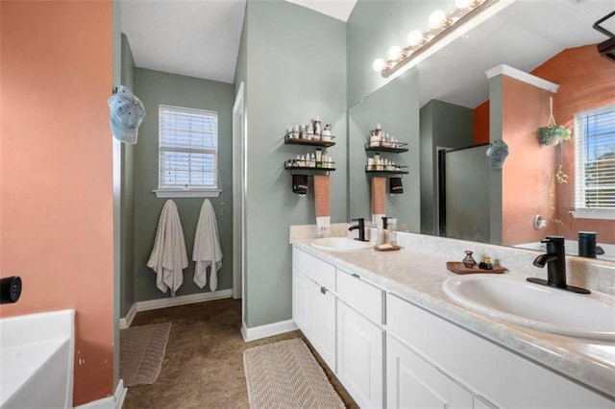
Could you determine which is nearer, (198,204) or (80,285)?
(80,285)

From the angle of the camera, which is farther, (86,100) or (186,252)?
(186,252)

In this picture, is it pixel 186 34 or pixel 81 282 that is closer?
pixel 81 282

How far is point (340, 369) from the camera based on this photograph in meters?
1.42

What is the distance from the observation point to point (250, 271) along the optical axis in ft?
6.70

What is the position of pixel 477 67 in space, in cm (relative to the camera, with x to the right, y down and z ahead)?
(86, -70, 123)

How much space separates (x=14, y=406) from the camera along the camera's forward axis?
0.88 m

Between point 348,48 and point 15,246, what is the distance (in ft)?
9.10

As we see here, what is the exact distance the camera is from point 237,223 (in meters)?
2.93

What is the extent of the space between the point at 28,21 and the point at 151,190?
1.76m

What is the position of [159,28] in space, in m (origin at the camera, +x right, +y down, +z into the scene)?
(-1.40, -1.68, 2.29)

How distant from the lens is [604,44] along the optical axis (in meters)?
0.82

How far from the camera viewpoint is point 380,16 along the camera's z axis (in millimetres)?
1941

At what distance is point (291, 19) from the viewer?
2.16 metres

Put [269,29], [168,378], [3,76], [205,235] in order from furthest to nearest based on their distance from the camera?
[205,235]
[269,29]
[168,378]
[3,76]

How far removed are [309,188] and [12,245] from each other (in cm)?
184

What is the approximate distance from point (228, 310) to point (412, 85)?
2.75 metres

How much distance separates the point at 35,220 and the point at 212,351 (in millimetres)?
1441

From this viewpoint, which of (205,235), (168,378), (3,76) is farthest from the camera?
(205,235)

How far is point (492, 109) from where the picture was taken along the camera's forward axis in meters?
1.15

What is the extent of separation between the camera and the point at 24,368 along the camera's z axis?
3.32ft

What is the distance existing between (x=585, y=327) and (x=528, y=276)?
304 mm

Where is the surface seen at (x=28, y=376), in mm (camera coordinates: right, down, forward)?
(-1111, 687, 959)
